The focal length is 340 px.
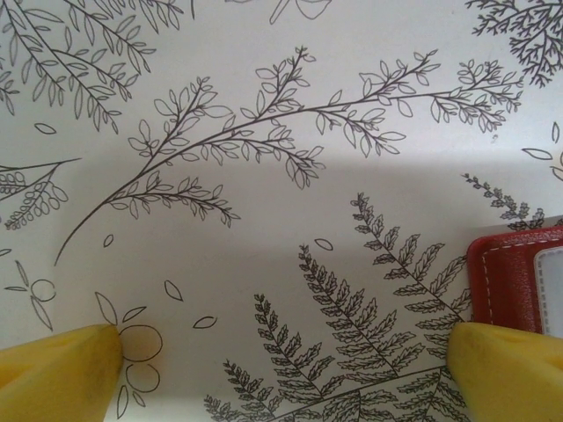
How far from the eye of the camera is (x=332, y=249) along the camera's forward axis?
0.299ft

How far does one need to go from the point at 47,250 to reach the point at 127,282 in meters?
0.024

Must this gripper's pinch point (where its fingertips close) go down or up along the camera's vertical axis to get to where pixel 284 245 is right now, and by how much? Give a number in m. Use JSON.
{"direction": "up", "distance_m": 0.025}

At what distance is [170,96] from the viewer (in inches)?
3.50

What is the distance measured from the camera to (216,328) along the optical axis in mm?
94

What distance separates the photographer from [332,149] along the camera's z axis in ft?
0.292

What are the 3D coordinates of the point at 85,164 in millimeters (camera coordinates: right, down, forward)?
(-53, -13, 91)

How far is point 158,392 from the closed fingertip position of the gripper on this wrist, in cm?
4.1

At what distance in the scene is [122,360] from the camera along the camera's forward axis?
95 millimetres

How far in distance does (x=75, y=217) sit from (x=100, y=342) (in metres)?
0.034

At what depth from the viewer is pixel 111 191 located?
9.1cm

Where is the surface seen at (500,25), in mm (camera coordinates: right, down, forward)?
(54, -47, 85)

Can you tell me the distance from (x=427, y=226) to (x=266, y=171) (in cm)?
4.5

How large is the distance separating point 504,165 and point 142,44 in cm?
9.9

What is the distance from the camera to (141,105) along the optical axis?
8.9cm

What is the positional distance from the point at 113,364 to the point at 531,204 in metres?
0.117

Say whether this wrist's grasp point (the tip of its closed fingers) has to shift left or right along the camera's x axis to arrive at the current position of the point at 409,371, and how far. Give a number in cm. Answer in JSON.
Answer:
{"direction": "right", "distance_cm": 3.3}

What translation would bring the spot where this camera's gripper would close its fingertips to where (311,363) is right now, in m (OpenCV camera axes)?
(0.006, 0.008, 0.000)

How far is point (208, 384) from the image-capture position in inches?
3.76

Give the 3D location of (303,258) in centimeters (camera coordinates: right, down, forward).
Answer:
(0.5, 1.3, 9.2)

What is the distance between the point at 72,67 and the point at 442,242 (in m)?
0.108

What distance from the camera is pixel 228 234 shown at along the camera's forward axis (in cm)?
9.2
